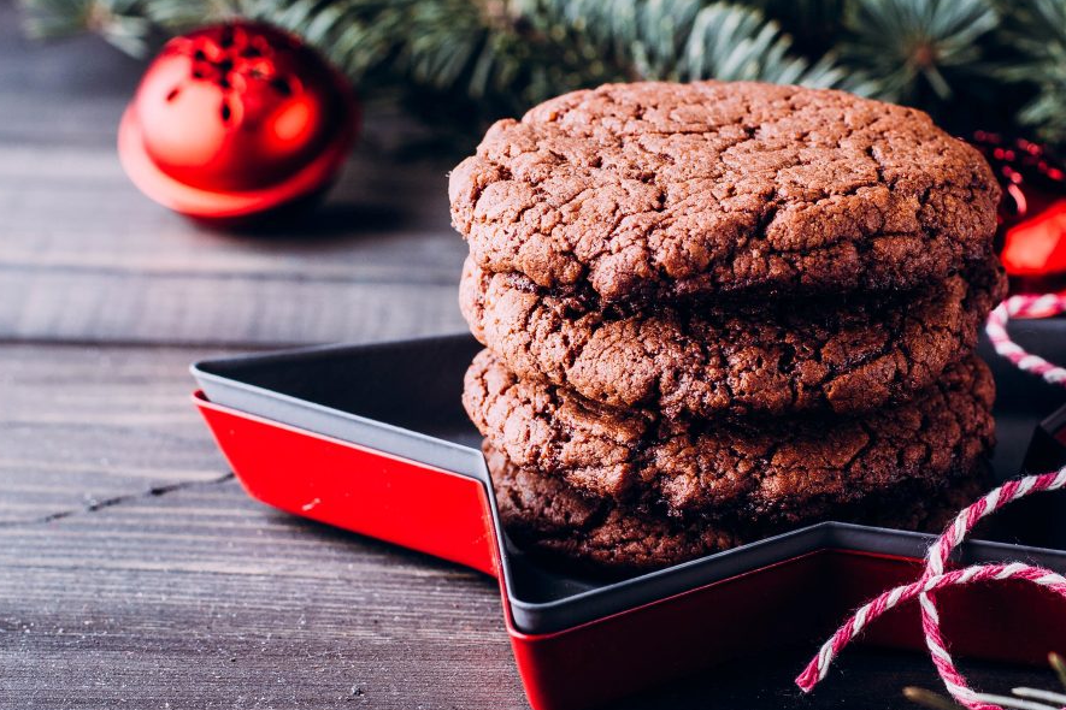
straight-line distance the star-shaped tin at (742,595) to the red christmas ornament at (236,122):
188 mm.
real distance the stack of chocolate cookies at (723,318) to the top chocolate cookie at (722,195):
17 mm.
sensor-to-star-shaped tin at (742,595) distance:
241 mm.
